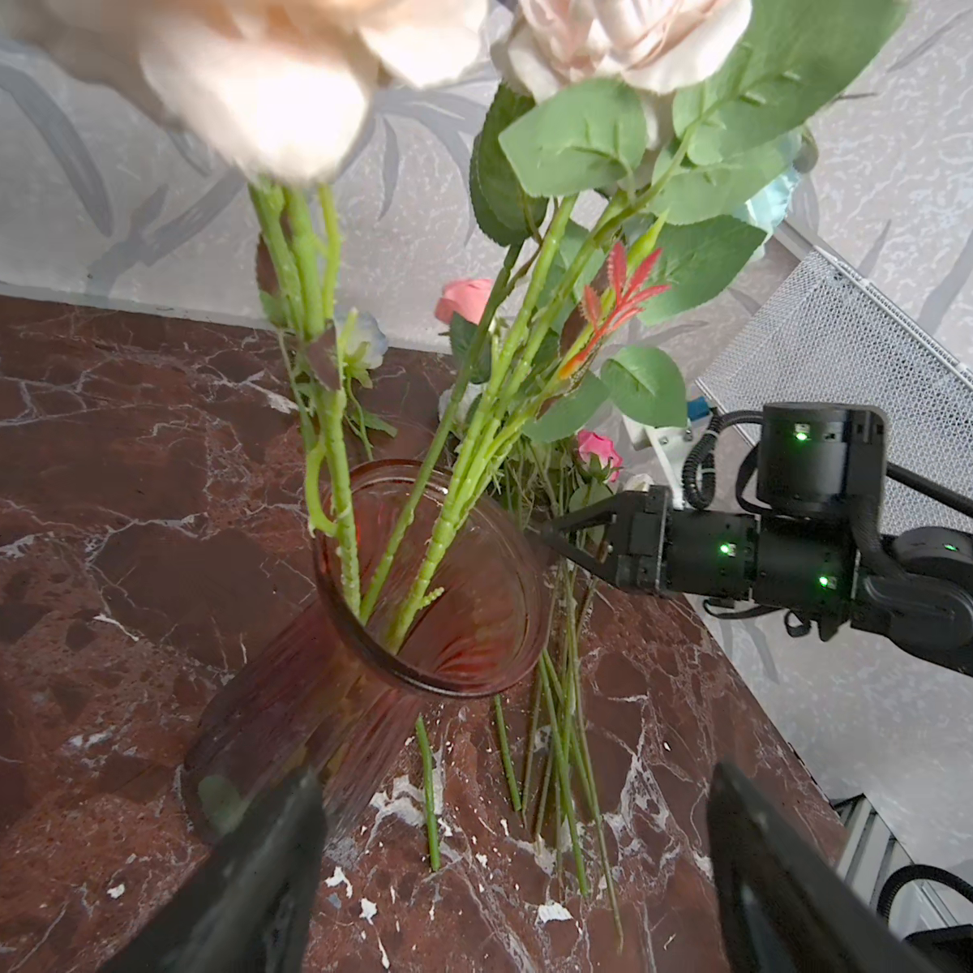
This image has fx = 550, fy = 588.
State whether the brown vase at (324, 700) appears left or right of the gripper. left
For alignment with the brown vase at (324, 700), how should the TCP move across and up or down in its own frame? left 0.077 m; down 0.086 m
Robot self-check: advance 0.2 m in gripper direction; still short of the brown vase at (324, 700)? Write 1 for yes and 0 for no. 0
